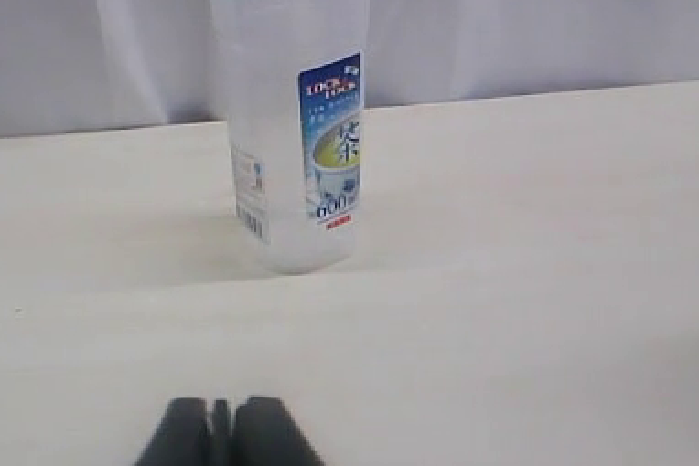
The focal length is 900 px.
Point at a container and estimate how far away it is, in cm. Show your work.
Location: (293, 94)
Endpoints: (222, 96), (363, 104)
Span in the image = sqrt((363 - 222)**2 + (104 - 96)**2) = 141 px
Real span ~ 7.2 cm
Depth = focal length * real span / span in the image = 900 * 7.2 / 141 = 46.0 cm
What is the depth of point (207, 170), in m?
0.616
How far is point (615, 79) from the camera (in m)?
0.684
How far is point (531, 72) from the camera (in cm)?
67.8
